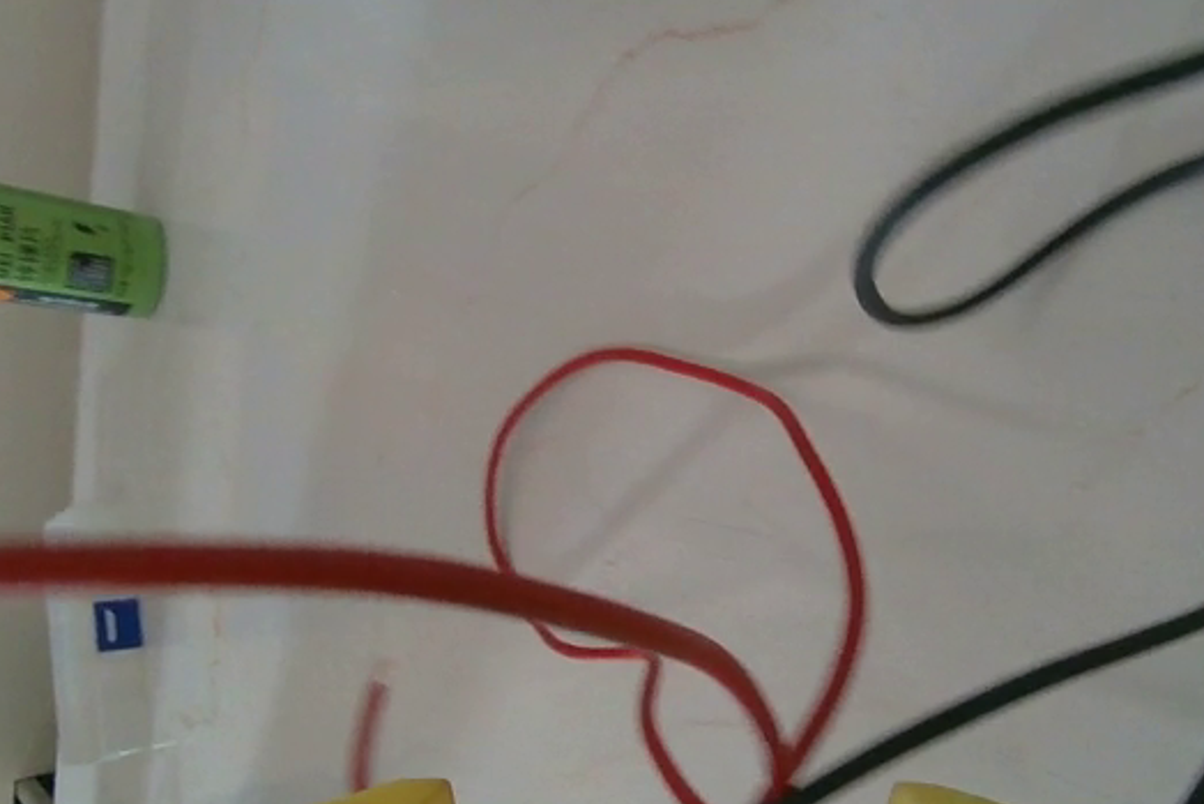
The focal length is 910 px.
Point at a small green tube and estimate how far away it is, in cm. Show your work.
Location: (42, 268)
Edges: (31, 303), (52, 197)
Span in pixels = √((52 - 31)² + (303 - 197)²) = 108 px
Actual span ≈ 4.7 cm
Depth = focal length · actual span / span in pixels = 910 · 4.7 / 108 = 39.6 cm
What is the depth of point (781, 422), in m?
0.20
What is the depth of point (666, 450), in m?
0.22
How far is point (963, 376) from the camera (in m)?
0.17
